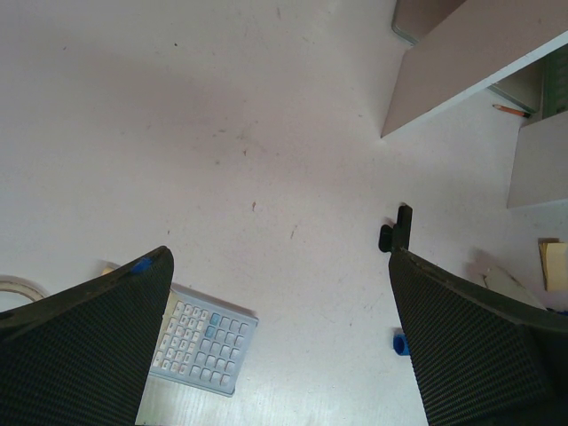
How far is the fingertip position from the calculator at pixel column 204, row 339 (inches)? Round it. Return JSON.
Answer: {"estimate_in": 9}
